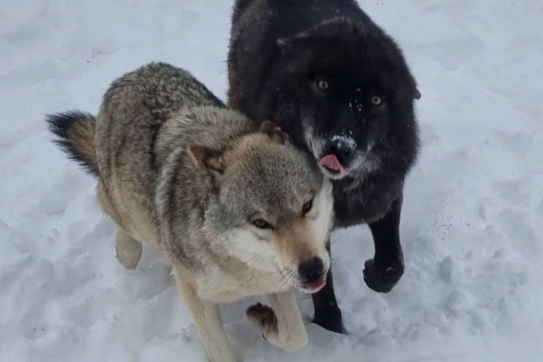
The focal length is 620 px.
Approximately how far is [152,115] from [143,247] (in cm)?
135

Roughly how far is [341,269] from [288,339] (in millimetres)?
1002

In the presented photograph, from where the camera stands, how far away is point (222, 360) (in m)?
3.81

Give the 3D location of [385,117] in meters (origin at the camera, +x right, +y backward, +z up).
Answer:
(0.66, -3.60, 0.37)

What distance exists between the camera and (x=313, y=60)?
3654 millimetres

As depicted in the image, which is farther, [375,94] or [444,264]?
[444,264]

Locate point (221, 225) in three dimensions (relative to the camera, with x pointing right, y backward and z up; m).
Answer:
(-0.26, -3.25, -0.23)

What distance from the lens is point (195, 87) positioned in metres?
4.43

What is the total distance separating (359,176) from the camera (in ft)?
12.5

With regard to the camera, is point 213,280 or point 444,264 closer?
point 213,280

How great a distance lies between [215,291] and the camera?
11.7 ft

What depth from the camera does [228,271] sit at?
3.45 meters

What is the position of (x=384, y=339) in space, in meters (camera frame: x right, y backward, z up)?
(0.73, -4.02, -1.02)

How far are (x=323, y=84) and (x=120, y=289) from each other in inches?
85.9

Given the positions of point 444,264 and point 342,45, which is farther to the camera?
point 444,264

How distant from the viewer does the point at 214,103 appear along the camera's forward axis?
4.33 meters

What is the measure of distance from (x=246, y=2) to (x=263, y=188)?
9.33ft

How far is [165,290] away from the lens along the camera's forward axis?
15.0 feet

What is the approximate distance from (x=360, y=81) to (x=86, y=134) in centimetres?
232

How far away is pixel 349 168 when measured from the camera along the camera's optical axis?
335 cm

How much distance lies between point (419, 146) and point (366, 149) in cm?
76
